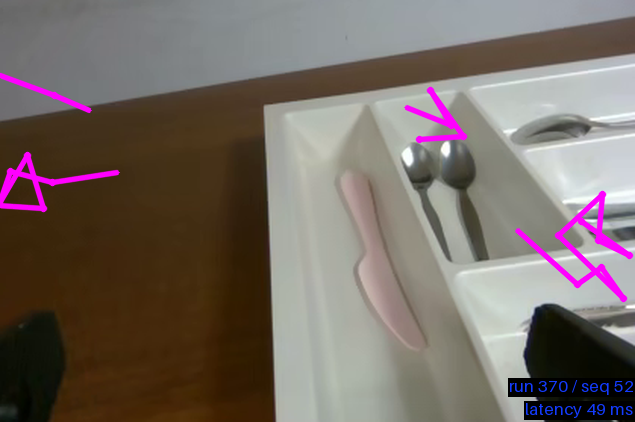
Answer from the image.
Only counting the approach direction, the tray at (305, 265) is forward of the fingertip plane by 6.6 inches.
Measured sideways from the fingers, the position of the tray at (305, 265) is 0.2 inches to the right.
